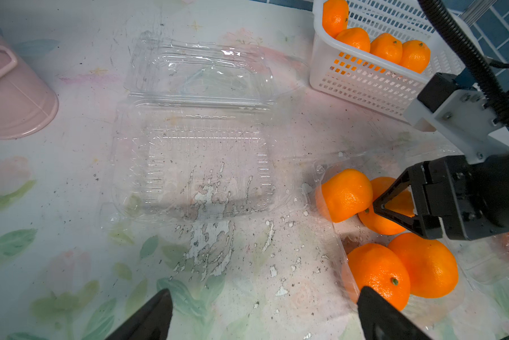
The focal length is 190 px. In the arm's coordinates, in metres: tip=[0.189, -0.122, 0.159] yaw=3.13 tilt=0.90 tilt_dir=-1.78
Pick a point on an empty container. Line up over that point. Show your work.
Empty container: at (199, 164)
Where the gripper would land: (234, 278)
Offset right in the picture ≈ -0.059 m
Offset up in the picture ≈ 0.136 m
Picture right, in the arm's axes = (cos(yaw), sin(yaw)) = (cos(3.13), sin(3.13)) = (-1.000, 0.012)
Picture up, in the arm's axes = (-sin(yaw), cos(yaw)) = (-0.012, -1.000)
Move = offset right × picture right + offset up × picture up = -0.059 × (-1.000, 0.012) + 0.136 × (-0.012, -1.000) = (0.057, -0.137) m
Target = tip + move = (0.189, -0.122) + (0.057, -0.137) = (0.246, -0.259) m
Distance to move = √(0.057² + (-0.137)²) = 0.148 m
Lined up before the move (within 0.02 m)? 0.148 ≥ 0.02, so no
